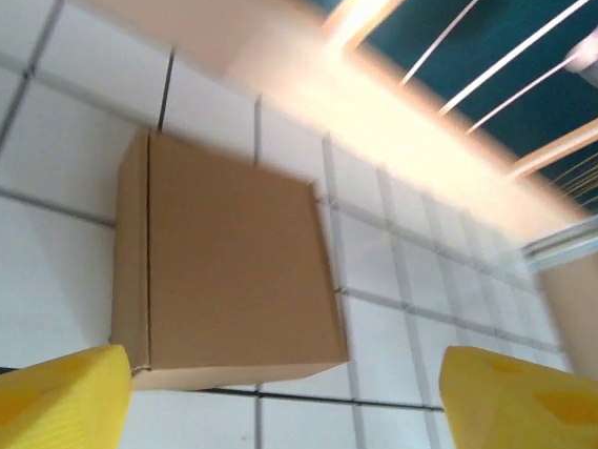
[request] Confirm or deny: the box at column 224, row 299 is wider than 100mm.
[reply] yes
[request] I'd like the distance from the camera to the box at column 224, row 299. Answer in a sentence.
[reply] The depth of the box at column 224, row 299 is 25.3cm.
